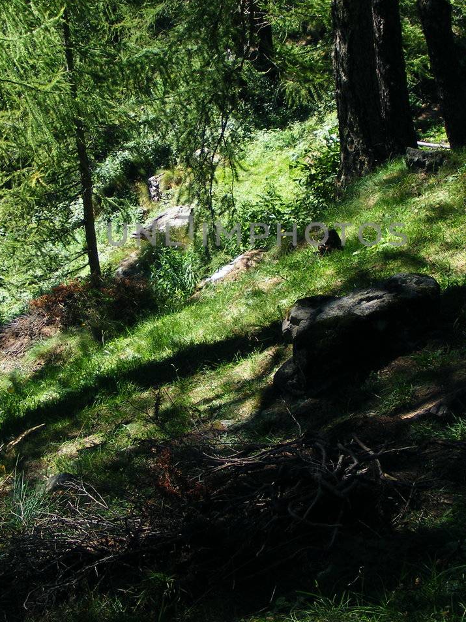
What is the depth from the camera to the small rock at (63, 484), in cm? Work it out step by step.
Edge pixels: (45, 488), (81, 482)
Actual span across the view ≈ 22.9 cm
Span in the image = sqrt((81 - 45)^2 + (488 - 482)^2) = 36 px
Focal length ≈ 830 px
Depth = focal length * actual span / span in the image = 830 * 22.9 / 36 = 528.0 cm
